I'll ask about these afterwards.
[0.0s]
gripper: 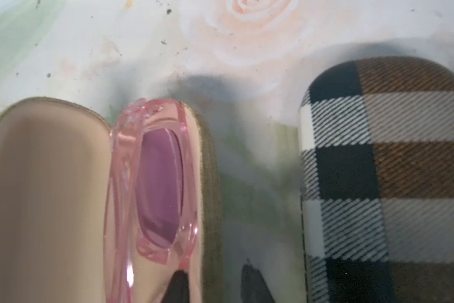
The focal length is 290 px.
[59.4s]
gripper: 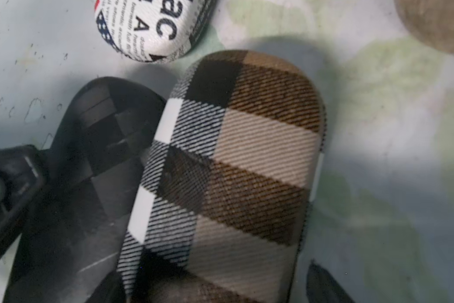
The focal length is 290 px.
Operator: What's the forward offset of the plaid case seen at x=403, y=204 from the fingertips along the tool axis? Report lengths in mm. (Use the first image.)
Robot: 8 millimeters.
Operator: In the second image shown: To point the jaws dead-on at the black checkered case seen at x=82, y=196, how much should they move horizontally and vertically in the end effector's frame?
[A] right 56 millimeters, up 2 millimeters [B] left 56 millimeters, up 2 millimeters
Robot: [B]
